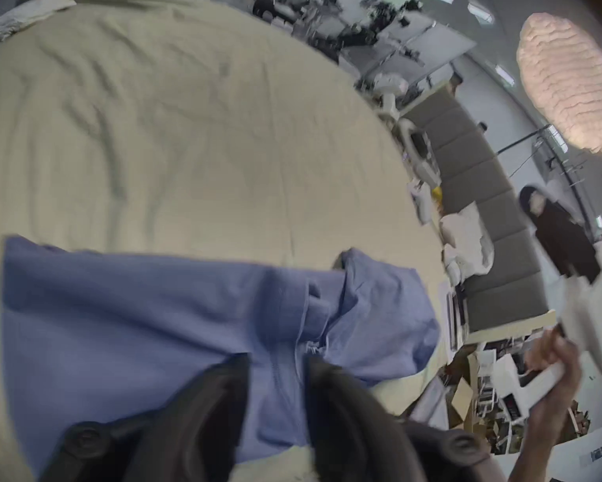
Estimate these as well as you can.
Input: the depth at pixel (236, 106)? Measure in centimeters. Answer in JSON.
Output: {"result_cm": 24.5}
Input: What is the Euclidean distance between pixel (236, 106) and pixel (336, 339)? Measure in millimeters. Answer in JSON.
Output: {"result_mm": 289}
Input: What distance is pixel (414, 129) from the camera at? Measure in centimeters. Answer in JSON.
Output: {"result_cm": 76.1}
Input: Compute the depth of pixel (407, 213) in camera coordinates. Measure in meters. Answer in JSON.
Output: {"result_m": 0.503}
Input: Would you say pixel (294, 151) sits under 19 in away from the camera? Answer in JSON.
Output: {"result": true}
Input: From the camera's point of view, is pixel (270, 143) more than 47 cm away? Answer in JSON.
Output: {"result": false}
